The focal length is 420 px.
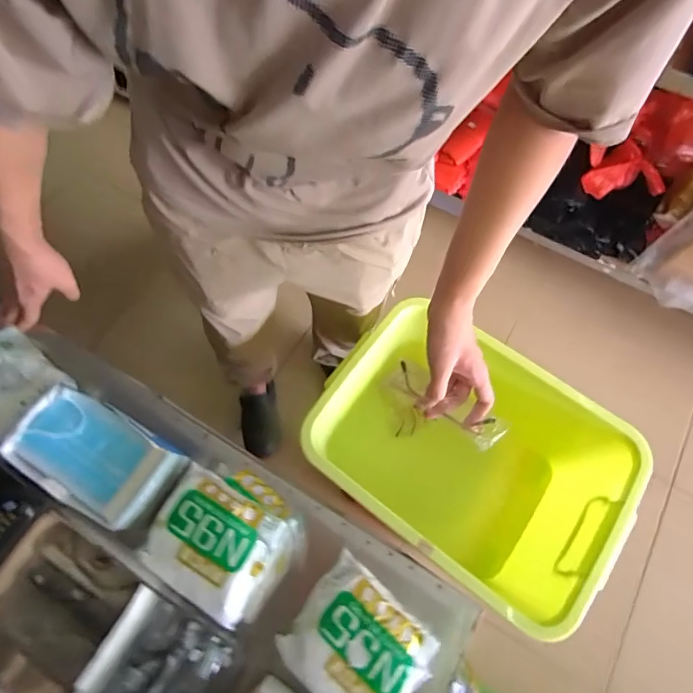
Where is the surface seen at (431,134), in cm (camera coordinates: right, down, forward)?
(6.7, -16.6, 32.7)

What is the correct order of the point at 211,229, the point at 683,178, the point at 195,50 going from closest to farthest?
the point at 195,50 → the point at 211,229 → the point at 683,178

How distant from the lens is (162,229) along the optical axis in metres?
1.507

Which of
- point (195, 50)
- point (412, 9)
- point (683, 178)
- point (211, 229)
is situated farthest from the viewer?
point (683, 178)

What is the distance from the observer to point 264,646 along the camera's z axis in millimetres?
478

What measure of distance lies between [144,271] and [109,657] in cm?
128.8

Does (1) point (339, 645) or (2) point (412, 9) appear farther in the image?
(1) point (339, 645)

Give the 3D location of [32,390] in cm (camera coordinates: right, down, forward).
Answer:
(-41.0, 5.7, 54.7)

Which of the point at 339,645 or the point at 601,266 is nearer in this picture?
the point at 339,645

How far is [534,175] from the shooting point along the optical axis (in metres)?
0.424

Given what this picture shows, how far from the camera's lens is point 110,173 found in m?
1.330

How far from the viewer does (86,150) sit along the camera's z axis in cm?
123.4

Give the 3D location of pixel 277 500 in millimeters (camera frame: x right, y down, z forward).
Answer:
(-89, 197, 534)

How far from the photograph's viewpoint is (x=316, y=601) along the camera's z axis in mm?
465

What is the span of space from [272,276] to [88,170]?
3.181 feet

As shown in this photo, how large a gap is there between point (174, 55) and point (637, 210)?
1.422 metres

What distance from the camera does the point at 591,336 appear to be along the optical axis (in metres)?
1.646

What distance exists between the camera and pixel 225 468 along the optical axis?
21.75 inches

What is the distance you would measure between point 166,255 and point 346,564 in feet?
4.550

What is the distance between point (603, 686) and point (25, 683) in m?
1.327

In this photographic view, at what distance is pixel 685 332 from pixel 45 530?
188.3cm

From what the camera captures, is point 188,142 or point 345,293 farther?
point 345,293

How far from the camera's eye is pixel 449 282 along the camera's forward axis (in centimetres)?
46.9
